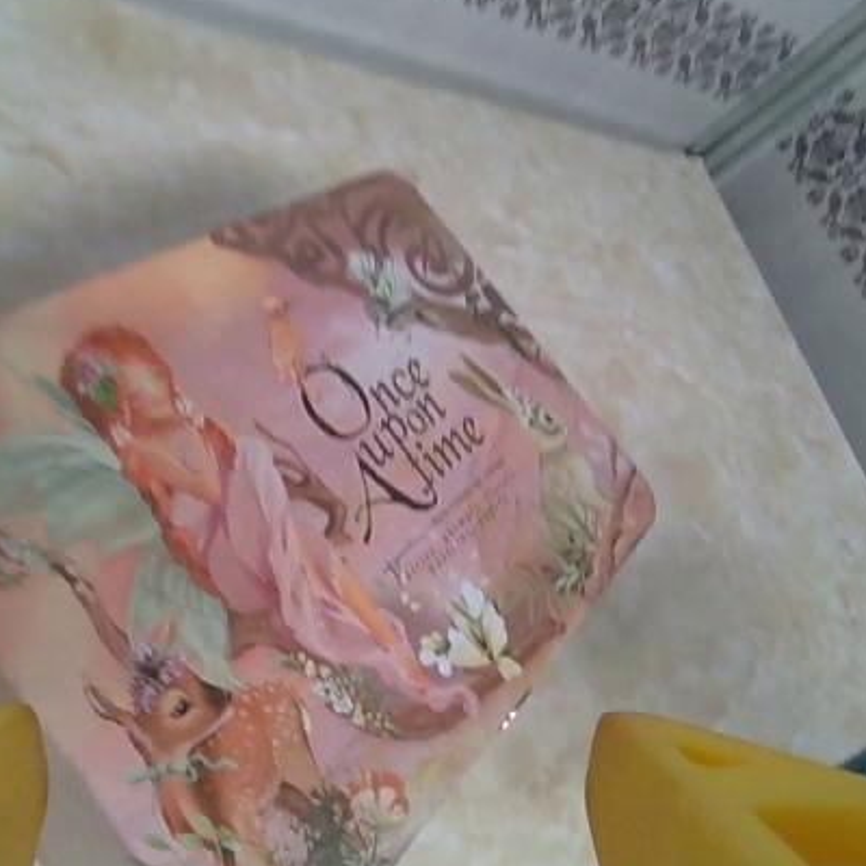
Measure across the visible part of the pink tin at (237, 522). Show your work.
True size ≈ 17.7 cm
Opposite edges: (71, 288), (436, 802)
Apparent size = √((436 - 71)² + (802 - 288)²) = 630 px
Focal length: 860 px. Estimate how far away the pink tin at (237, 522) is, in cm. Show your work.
Depth = focal length · true size / apparent size = 860 · 17.7 / 630 = 24.2 cm
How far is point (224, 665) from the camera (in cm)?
21.9
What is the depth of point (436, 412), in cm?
30.1
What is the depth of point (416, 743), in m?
0.24
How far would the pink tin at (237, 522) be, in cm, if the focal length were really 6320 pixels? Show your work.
Depth = focal length · true size / apparent size = 6320 · 17.7 / 630 = 177.6 cm
